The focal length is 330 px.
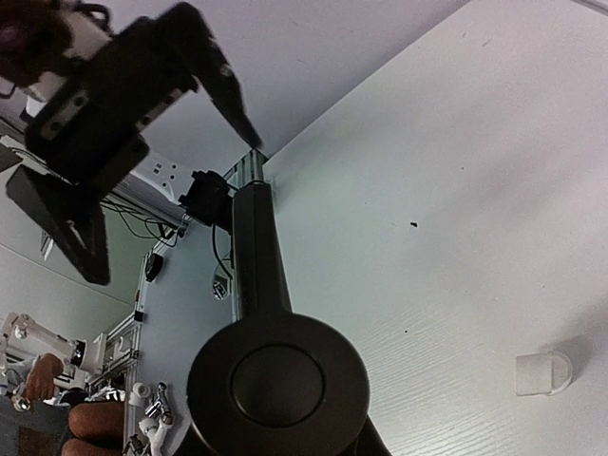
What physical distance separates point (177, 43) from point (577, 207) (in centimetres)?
37.1

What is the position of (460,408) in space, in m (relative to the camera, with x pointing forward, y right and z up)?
(0.255, 0.157, -0.173)

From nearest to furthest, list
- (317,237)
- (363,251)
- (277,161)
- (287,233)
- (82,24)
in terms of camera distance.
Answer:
(82,24) < (363,251) < (317,237) < (287,233) < (277,161)

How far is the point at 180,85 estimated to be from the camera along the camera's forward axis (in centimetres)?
17.1

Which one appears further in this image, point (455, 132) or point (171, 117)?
point (171, 117)

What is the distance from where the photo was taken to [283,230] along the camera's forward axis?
22.77 inches

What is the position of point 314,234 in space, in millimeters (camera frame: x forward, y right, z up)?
(519, 29, -8)

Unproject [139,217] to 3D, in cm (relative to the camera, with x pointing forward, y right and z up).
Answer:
(82.6, -43.1, 3.2)

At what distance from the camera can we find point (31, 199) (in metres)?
0.125

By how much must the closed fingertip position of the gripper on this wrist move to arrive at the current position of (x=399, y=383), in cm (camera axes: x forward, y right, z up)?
(21.9, 10.8, -11.4)

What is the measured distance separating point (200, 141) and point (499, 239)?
63.1 centimetres

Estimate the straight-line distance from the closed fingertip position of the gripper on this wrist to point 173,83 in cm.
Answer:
17.0

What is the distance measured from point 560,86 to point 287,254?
0.489 m

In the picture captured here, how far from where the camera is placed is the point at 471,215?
1.120ft

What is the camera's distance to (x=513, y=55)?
37.8cm

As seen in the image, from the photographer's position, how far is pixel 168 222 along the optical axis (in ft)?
2.779

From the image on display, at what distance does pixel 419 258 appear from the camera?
36.8 cm

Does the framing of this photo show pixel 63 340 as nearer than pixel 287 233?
No

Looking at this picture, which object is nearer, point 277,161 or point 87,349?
point 277,161

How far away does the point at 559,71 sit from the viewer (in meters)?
0.312

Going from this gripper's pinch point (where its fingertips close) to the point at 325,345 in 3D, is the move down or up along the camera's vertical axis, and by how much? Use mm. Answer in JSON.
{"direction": "up", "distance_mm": 30}

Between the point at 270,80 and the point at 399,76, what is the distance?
0.258 m

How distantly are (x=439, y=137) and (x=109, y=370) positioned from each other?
1032 mm

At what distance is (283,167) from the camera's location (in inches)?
26.69

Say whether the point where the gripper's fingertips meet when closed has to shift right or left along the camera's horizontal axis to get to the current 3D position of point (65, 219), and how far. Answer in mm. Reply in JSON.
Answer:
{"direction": "left", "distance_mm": 115}

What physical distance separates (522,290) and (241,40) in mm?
605

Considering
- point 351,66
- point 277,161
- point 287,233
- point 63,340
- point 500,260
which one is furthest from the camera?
point 63,340
